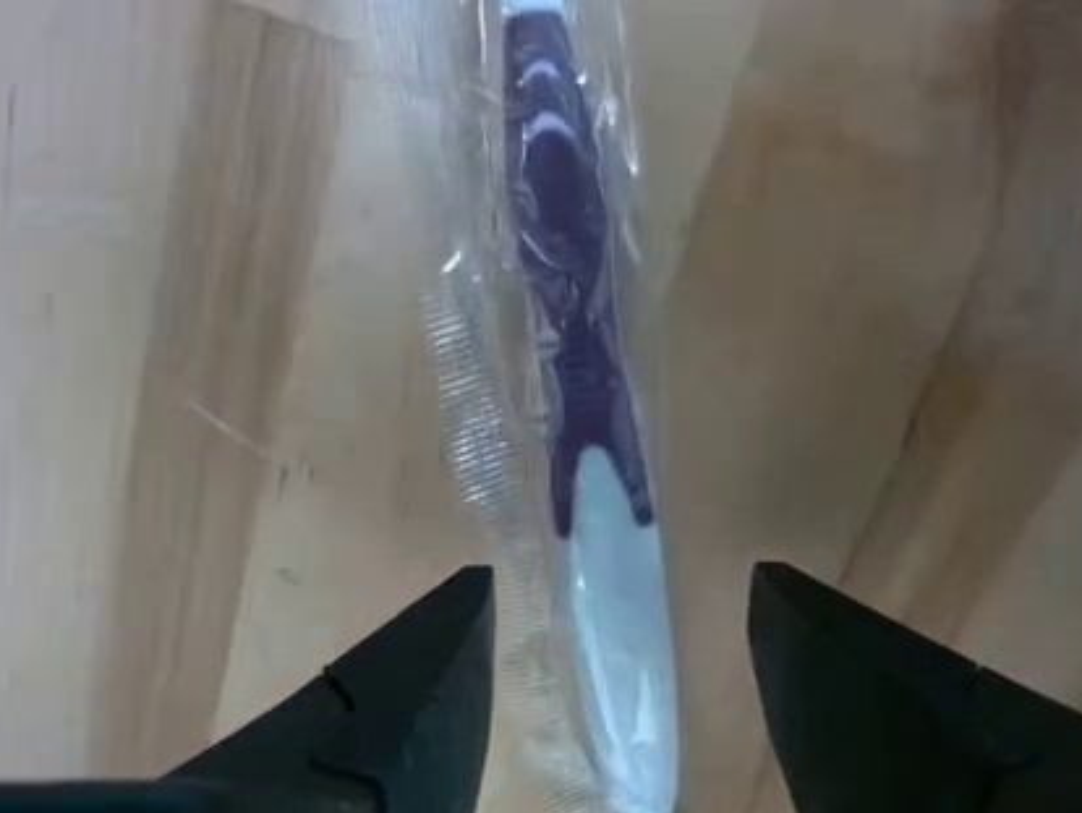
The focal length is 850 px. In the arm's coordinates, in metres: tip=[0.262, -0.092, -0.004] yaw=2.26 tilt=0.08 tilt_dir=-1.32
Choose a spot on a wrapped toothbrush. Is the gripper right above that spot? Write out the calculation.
Wrapped toothbrush: pixel (591, 497)
Where the gripper would land: (641, 599)
Gap right in the picture ≈ -0.006 m
Gap up in the picture ≈ 0.014 m
Picture right, in the arm's axes = (cos(yaw), sin(yaw)) = (cos(2.26), sin(2.26)) = (-0.636, 0.772)
Picture up, in the arm's axes = (-sin(yaw), cos(yaw)) = (-0.772, -0.636)
Move = gap right * picture right + gap up * picture up = -0.006 * (-0.636, 0.772) + 0.014 * (-0.772, -0.636) = (-0.007, -0.014) m
Target = tip + move = (0.262, -0.092) + (-0.007, -0.014) = (0.255, -0.106) m
Distance to move = sqrt((-0.007)^2 + (-0.014)^2) = 0.016 m
Lined up (within 0.02 m)? 0.016 < 0.02, so yes
